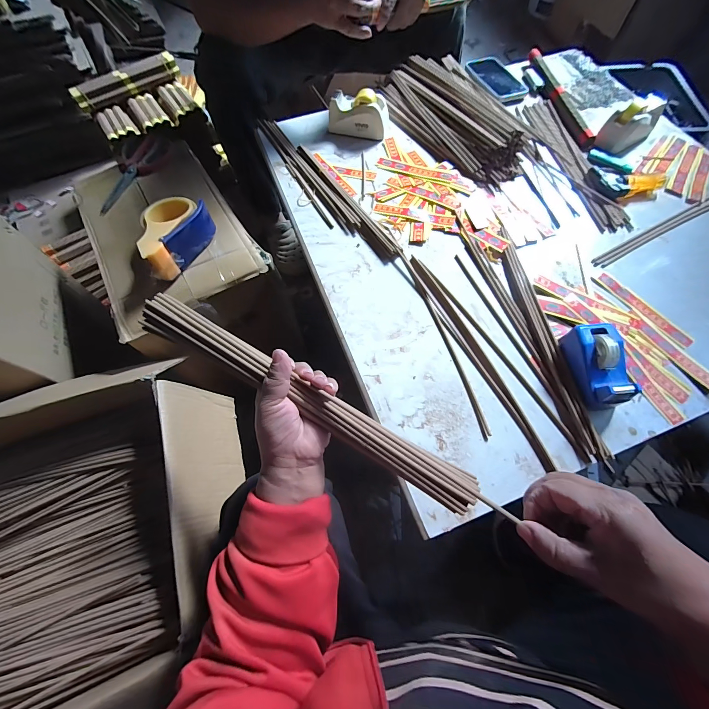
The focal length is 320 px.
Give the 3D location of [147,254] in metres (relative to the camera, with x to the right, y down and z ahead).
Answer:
(-0.315, -0.153, 0.484)

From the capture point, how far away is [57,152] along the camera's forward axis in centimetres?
119.2

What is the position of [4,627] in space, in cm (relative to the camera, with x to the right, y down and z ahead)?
(-44.5, 34.7, 40.4)

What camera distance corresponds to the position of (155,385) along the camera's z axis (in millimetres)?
446

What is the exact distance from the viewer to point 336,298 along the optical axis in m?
0.48

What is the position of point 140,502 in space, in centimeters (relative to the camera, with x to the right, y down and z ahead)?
(-31.7, 21.9, 47.0)

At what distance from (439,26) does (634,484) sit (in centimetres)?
112.0

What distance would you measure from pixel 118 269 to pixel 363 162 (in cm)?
48.6

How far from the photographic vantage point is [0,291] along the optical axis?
547 millimetres

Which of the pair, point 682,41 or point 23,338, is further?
point 682,41

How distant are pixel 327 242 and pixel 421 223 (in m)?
0.16

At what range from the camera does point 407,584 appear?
0.68m

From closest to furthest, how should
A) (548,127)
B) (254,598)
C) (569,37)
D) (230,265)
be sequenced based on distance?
(254,598)
(230,265)
(548,127)
(569,37)

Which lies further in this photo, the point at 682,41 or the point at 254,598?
the point at 682,41

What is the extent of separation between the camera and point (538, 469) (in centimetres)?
37.5

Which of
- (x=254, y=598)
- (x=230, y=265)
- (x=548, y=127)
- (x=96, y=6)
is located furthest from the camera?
(x=96, y=6)

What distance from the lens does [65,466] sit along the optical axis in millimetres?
484

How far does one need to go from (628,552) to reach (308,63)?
127.8 cm

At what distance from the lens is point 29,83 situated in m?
1.03

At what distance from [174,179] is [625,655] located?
1.13 meters

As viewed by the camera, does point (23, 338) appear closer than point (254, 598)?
No

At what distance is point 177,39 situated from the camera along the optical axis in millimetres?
1700

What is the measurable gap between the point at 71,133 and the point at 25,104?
131 millimetres
